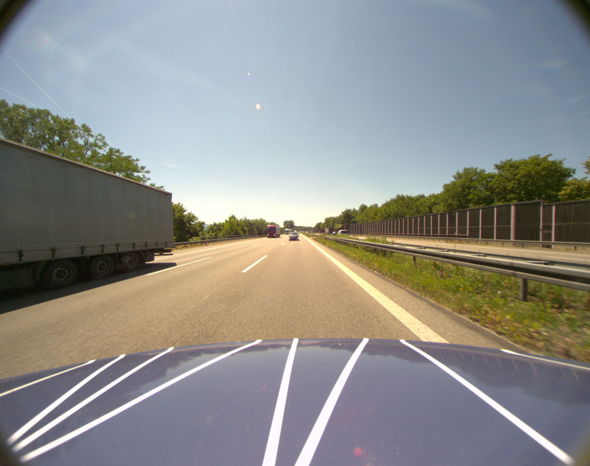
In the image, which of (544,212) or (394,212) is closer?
(544,212)

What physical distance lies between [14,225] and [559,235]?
3514 centimetres

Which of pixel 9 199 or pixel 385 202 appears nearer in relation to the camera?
pixel 9 199

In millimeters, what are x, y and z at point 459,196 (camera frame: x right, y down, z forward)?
(24776, -5842, 31489)

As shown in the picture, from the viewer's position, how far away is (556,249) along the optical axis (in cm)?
1777

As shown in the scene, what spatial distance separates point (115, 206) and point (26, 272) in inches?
131

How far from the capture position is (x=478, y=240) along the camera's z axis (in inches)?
1017

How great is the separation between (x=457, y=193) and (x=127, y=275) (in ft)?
132

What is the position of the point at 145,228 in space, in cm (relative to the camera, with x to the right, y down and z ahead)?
(-715, -34, 984)

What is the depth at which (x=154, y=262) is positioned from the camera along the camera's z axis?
10.3m

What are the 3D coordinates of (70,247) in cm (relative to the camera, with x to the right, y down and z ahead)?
(-714, 40, 655)

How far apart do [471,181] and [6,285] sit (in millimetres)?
42322

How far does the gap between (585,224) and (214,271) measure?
29.7m

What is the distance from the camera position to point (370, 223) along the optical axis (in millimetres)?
69599

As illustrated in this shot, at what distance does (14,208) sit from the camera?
5305mm

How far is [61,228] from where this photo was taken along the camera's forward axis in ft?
20.7

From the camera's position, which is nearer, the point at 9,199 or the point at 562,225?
the point at 9,199

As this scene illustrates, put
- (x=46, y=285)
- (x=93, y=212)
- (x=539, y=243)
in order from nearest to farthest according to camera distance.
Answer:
(x=46, y=285) → (x=93, y=212) → (x=539, y=243)

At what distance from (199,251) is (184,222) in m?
13.0

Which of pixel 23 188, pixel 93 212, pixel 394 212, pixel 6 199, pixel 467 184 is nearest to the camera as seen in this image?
pixel 6 199

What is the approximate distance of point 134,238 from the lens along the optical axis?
915cm

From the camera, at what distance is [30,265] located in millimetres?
5544

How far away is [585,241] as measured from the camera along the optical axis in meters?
17.8
